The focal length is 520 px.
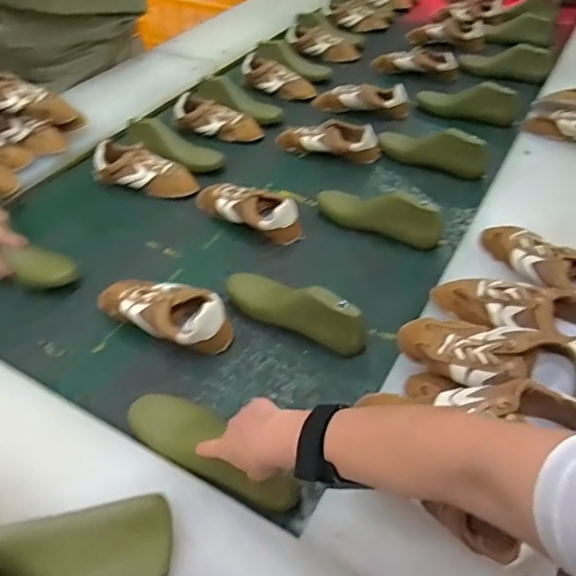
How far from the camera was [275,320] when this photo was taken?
78.8 cm

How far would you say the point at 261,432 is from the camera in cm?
48.9

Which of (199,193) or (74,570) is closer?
(74,570)

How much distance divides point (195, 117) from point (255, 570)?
1.028 meters

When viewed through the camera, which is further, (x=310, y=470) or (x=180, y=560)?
(x=180, y=560)

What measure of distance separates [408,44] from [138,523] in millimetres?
1678

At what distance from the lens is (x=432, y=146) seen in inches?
45.18

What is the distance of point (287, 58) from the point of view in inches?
57.74

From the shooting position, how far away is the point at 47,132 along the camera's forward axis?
3.704ft

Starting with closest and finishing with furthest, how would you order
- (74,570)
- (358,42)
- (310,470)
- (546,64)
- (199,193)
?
(310,470), (74,570), (199,193), (546,64), (358,42)

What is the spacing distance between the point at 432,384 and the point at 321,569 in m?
0.248

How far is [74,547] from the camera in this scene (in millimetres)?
498

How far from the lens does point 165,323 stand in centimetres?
77.4

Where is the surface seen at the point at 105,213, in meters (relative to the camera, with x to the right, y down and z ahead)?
(-0.371, -0.153, 1.060)

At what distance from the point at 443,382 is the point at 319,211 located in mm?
495

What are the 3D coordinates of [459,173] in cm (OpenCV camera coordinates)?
(38.4, -25.6, 116.3)

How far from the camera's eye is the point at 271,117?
129.6cm

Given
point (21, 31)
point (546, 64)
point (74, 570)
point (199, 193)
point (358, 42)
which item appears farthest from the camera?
point (358, 42)

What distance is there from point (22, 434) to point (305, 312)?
0.403 meters

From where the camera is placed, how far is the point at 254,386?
29.58 inches

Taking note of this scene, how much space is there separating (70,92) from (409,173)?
1.000 meters

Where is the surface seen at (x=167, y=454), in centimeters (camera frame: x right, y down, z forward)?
(-15.2, 20.9, 65.3)
